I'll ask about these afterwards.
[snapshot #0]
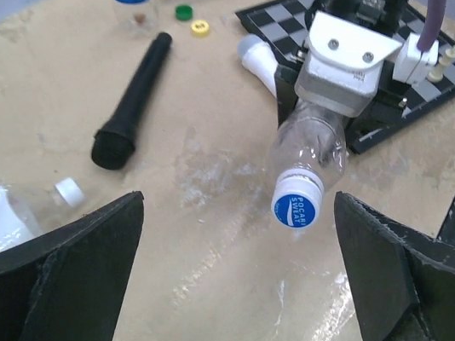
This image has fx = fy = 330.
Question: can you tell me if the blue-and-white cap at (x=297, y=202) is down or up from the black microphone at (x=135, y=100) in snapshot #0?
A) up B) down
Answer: B

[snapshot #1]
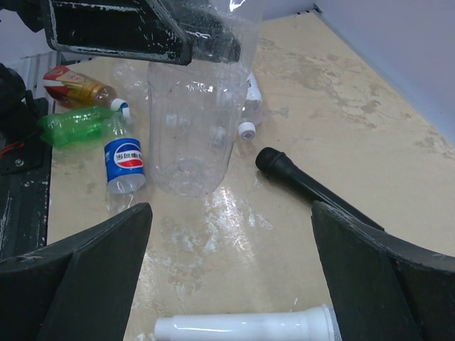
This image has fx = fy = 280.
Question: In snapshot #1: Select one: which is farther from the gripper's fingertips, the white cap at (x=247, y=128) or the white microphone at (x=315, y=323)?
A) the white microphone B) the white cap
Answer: B

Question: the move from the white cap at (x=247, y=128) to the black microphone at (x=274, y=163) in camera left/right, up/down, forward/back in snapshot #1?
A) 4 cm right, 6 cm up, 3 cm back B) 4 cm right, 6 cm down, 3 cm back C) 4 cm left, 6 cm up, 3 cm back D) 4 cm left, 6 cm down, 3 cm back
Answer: B

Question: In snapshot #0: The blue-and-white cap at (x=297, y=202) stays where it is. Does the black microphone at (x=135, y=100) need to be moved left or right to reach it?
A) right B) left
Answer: A

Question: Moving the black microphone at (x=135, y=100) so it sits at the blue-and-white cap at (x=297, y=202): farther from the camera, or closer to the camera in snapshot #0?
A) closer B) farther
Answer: A

